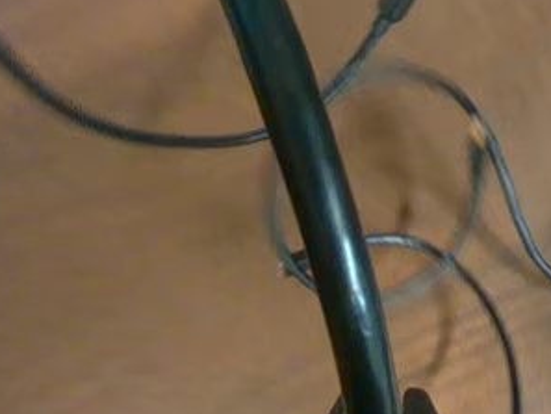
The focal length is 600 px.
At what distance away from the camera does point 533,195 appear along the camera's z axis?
0.361 m

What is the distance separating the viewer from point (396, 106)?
0.381 meters

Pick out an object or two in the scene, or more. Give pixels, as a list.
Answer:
- cable [234,140]

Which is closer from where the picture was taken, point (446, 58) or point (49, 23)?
point (446, 58)

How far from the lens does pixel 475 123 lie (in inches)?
14.59

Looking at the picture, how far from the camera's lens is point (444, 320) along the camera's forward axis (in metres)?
0.365

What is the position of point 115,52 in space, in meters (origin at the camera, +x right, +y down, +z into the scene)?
(-0.100, -0.099, 0.416)

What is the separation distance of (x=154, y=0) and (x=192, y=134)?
3.62 inches

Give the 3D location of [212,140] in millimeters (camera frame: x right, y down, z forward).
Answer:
(-38, -43, 400)

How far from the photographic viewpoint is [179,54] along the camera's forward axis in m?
0.408

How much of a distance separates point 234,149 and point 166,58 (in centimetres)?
7.5

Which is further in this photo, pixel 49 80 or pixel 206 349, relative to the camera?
pixel 49 80

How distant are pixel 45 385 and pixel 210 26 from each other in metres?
0.248

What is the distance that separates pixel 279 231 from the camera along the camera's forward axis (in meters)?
0.388

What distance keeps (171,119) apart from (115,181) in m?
0.052

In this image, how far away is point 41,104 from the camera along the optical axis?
422 millimetres

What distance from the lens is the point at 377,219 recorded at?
378 millimetres
